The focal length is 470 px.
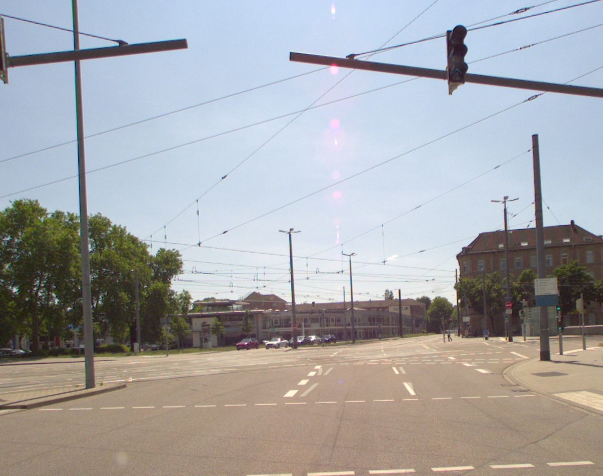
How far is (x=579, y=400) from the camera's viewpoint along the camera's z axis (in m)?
9.49

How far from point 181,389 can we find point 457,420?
9.15m

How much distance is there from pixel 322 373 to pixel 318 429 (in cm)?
1125

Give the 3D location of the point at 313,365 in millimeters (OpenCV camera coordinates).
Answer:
(578, 6055, 22094)

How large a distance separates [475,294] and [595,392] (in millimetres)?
68555

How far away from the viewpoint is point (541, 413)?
8.15 meters

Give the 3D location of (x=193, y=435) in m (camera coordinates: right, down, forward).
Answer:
(-1.71, 3.08, 7.23)

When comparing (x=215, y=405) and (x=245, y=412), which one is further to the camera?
(x=215, y=405)

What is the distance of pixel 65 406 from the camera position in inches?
439

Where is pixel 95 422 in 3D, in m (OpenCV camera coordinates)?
(-3.87, 3.44, 8.75)

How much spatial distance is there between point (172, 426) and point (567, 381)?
35.6 feet

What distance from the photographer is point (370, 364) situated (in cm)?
2180

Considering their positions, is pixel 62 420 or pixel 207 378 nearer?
pixel 62 420

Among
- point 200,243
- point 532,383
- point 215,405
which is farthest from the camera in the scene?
point 200,243

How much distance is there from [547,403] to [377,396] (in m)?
3.94

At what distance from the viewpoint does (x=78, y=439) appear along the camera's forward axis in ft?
23.4

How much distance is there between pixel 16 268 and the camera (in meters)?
59.6

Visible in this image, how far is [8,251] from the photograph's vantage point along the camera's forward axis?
61884mm

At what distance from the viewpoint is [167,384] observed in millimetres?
15700

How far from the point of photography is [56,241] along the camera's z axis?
194 feet

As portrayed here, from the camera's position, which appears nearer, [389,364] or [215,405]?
[215,405]

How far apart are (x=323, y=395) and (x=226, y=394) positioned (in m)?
2.78

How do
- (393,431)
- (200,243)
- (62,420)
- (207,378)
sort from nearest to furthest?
(393,431)
(62,420)
(207,378)
(200,243)
